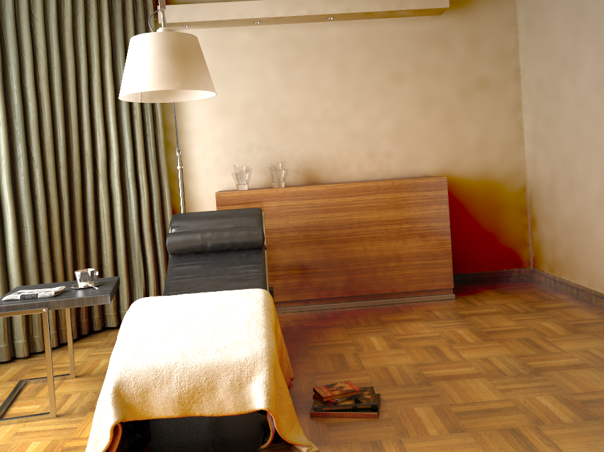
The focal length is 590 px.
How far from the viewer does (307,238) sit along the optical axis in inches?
167

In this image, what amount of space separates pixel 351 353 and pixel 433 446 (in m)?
1.12

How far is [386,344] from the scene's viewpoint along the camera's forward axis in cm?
342

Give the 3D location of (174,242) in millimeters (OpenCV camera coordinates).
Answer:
(-737, 95, 3433)

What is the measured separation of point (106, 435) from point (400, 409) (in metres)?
1.17

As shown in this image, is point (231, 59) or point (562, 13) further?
point (231, 59)

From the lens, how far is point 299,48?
14.9 feet

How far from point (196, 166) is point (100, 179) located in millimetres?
810

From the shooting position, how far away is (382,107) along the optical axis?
4.63 meters

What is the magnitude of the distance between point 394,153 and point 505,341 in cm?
185

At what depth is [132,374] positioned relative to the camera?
2150 mm

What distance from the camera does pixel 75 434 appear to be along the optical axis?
249cm

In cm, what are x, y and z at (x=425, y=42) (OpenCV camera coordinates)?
(98, -146, 461)

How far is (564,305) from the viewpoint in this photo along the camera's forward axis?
3995 millimetres

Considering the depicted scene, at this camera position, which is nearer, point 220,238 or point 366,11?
point 220,238

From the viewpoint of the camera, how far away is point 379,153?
4666 millimetres

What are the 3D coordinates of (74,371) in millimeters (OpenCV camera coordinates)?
(-1208, 771, 3191)

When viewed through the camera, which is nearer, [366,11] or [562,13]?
[562,13]

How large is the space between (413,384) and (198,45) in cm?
186

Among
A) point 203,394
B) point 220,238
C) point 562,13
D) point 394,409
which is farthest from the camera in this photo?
point 562,13

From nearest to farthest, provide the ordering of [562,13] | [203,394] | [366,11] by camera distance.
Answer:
[203,394] < [562,13] < [366,11]

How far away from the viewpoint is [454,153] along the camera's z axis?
15.4 ft

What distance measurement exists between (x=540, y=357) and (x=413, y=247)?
4.66ft
